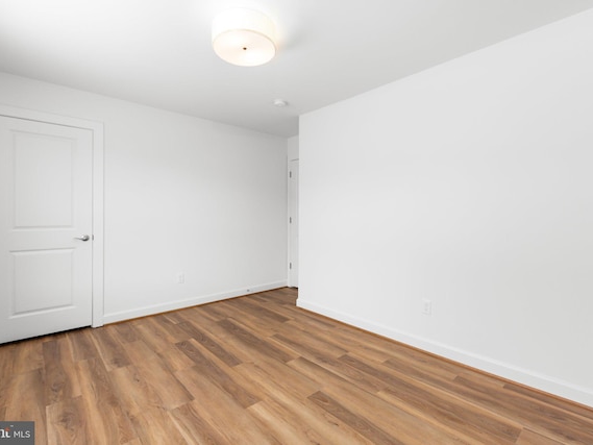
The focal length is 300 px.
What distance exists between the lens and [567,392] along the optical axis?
6.39 ft

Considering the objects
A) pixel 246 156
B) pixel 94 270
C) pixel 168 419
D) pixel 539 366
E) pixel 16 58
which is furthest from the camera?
pixel 246 156

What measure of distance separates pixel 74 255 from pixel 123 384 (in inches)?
65.2

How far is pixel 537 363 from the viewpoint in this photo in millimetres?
2074

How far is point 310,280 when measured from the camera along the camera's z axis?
3795mm

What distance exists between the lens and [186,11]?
74.7 inches

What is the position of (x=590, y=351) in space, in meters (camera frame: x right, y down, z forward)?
(1.87, 0.82, 1.88)

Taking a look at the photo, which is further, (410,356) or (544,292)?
(410,356)

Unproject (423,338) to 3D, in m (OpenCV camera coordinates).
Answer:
(1.14, 1.04, 2.66)

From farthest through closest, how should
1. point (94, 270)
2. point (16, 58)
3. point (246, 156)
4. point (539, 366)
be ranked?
1. point (246, 156)
2. point (94, 270)
3. point (16, 58)
4. point (539, 366)

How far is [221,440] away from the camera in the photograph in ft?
5.18

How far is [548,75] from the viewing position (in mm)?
2020

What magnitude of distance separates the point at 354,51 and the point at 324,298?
2.61 m

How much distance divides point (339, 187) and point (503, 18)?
195cm

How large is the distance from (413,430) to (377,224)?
1798 mm

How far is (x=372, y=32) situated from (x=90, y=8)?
1867mm

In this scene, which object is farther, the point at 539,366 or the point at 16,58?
the point at 16,58

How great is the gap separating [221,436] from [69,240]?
2.59 metres

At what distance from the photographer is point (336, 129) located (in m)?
3.44

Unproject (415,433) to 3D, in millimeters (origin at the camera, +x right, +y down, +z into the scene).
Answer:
(662, 1171, 1647)

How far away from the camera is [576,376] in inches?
75.8

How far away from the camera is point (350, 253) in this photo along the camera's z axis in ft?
10.8

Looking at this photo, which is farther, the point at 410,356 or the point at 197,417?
the point at 410,356
